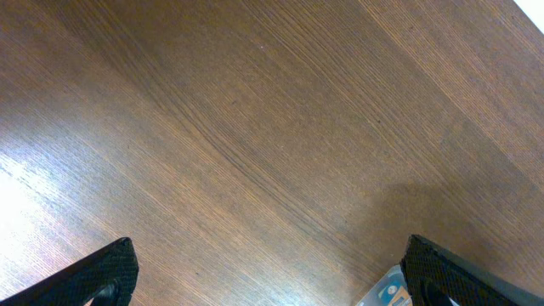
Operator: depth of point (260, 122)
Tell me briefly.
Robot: Point (260, 122) lies at roughly 0.372 m from the camera.
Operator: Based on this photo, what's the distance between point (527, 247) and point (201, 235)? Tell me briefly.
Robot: Measured point to point, point (527, 247) and point (201, 235) are 0.487 m apart.
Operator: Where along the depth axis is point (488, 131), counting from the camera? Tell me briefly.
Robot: Point (488, 131) has a depth from the camera of 0.391 m.
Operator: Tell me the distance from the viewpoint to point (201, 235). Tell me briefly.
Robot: The distance between the lens and point (201, 235) is 0.386 m.
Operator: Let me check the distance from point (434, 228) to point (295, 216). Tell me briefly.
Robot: The direct distance between point (434, 228) and point (295, 216) works out to 0.208 m.
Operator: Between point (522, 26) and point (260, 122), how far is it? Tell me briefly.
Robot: The direct distance between point (260, 122) and point (522, 26) works out to 0.383 m.
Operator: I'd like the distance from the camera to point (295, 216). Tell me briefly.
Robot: Point (295, 216) appears at a camera distance of 0.390 m.
